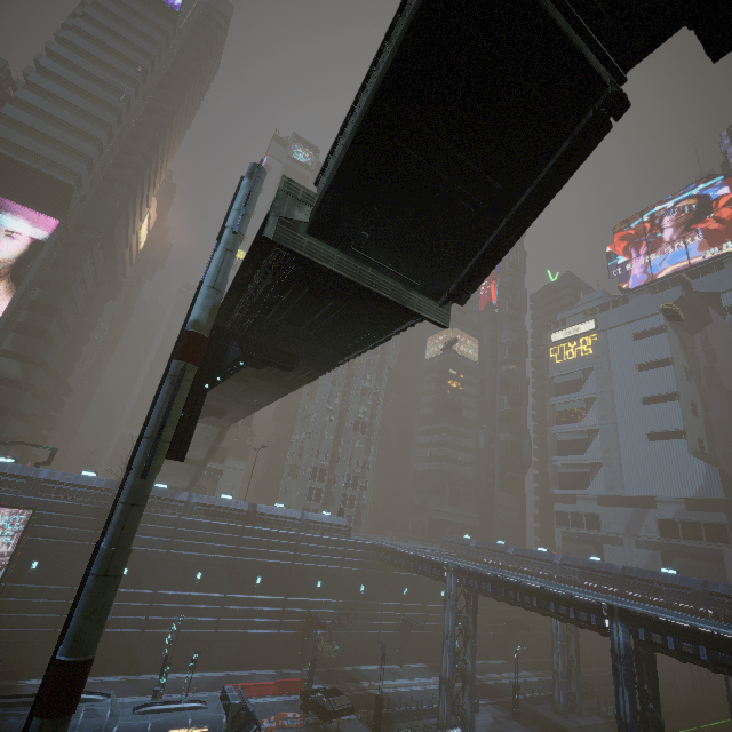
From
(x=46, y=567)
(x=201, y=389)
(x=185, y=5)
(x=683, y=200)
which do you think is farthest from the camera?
(x=683, y=200)

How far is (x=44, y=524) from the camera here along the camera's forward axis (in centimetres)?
2916

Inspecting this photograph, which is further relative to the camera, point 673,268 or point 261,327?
point 673,268

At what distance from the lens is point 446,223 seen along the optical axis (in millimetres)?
9062

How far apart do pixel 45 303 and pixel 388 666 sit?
57.9 metres

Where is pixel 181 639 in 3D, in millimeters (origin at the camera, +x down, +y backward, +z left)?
(23693, -31656, 15977)

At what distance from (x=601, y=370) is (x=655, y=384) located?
9.44 meters

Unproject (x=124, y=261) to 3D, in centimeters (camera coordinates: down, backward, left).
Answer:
(-1868, -6531, 4317)

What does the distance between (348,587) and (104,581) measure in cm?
3676

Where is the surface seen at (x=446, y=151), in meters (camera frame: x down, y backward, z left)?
(-4.70, -8.02, -1.77)

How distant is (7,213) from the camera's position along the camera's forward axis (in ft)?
165

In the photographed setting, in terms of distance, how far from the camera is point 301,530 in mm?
39719

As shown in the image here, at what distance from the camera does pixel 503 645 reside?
49688 mm

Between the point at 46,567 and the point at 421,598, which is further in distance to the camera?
the point at 421,598

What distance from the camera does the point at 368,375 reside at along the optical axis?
66.4 m

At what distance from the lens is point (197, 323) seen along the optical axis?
40.5 feet

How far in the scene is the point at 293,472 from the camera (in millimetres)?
65250

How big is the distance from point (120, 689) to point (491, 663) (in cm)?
4169

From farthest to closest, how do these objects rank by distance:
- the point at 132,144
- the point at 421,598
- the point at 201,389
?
the point at 132,144 > the point at 421,598 > the point at 201,389

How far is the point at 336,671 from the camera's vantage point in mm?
36625

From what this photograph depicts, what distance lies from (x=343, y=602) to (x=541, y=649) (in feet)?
113

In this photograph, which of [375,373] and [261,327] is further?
[375,373]

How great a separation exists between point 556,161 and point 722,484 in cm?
6344
